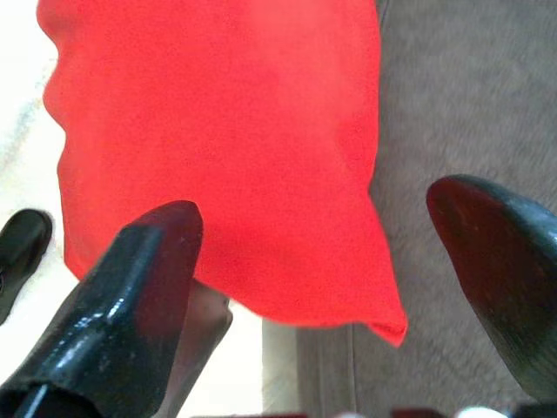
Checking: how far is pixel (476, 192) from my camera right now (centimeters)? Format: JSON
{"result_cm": 8.0}
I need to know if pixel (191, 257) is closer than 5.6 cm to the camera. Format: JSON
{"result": false}
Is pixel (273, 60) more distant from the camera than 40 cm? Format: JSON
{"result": false}
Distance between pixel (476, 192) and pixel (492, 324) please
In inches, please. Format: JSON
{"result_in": 1.2}
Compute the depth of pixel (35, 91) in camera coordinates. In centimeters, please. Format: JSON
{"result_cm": 60.7}
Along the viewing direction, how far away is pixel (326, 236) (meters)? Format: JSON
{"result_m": 0.134}
